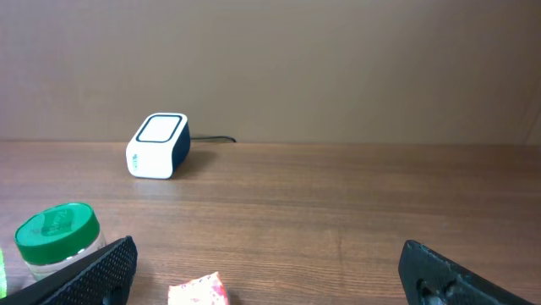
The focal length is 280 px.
Scanning the gripper right-to-left across the camera view, does it line up with the red-and-white packet at (201, 291) after or before crossing where it is now? After.
Facing the camera, which way do I nudge the jar so it gets nearer the red-and-white packet at (201, 291), my right or left? Left.
A caption banner slides in from one edge of the photo. From which edge, top or bottom, must it come to cover the jar before the red-and-white packet at (201, 291)? Top.
Working up from the photo's lower edge, would the jar be met sooner than the red-and-white packet at (201, 291)? No.
